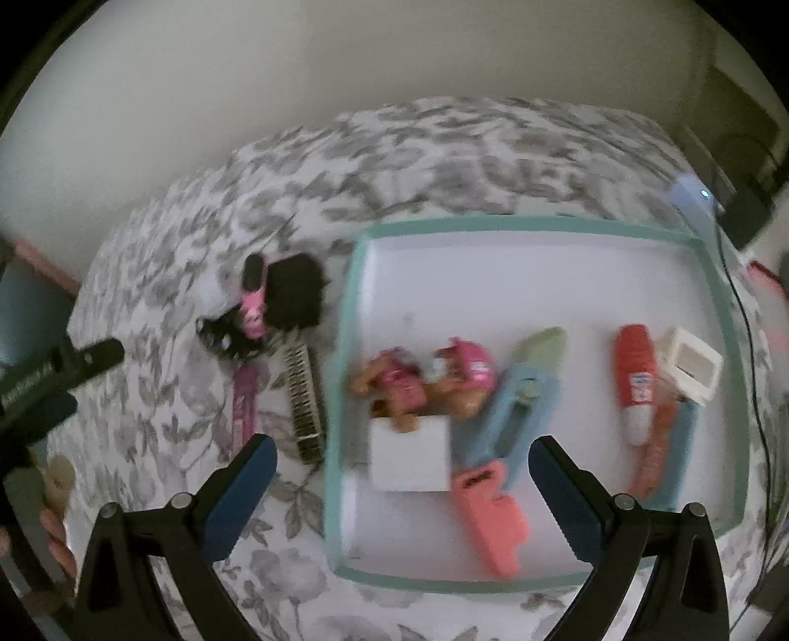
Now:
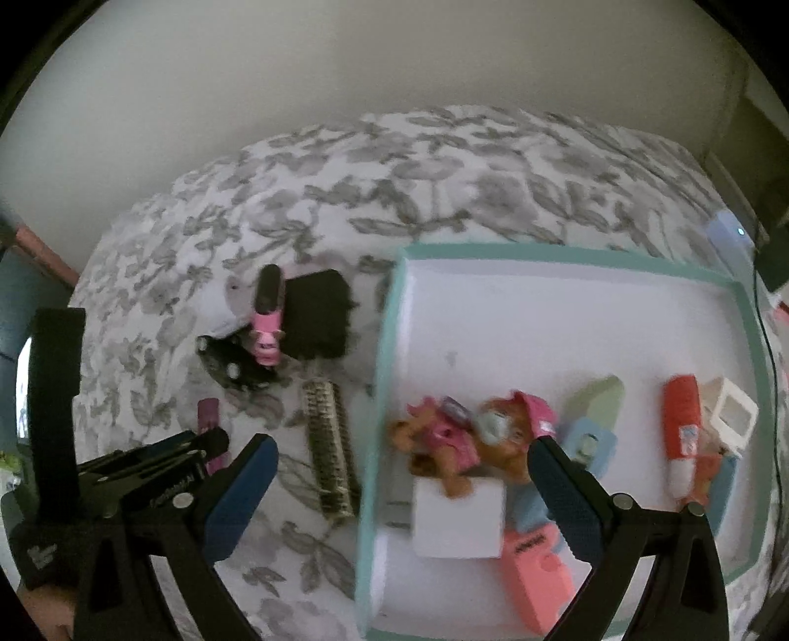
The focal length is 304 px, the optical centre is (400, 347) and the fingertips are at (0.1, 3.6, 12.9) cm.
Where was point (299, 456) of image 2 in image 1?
[282, 412]
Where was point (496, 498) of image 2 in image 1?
[441, 432]
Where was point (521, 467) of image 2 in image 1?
[460, 402]
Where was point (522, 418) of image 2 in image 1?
[458, 359]
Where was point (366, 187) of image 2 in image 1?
[337, 180]
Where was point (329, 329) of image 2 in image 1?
[305, 303]
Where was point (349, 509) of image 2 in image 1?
[321, 452]
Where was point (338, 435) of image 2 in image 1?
[312, 389]
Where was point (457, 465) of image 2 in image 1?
[406, 403]
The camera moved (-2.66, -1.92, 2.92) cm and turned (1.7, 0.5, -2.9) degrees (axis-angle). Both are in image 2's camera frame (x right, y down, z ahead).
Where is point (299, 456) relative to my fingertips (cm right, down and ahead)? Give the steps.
In image 1: (282, 412)
Lens distortion: too large to triangulate
Depth ≈ 17.6 cm
Right of the camera ≈ -6.4 cm
Down from the camera ≈ 6.9 cm
From the fingertips = (right, down, depth) − fingertips = (-6.4, 6.9, 17.6) − (0.1, 3.6, 12.9) = (-6.5, 3.3, 4.7) cm
Between the fingers? no
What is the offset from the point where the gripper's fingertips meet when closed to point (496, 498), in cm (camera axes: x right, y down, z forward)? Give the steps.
In image 1: (441, 432)
Lens distortion: too large to triangulate
Depth ≈ 12.1 cm
Right of the camera ≈ 4.4 cm
Down from the camera ≈ 6.9 cm
From the fingertips = (right, down, depth) − fingertips = (4.4, 6.9, 12.1) − (0.1, 3.6, 12.9) = (4.3, 3.3, -0.8) cm
Between the fingers? no
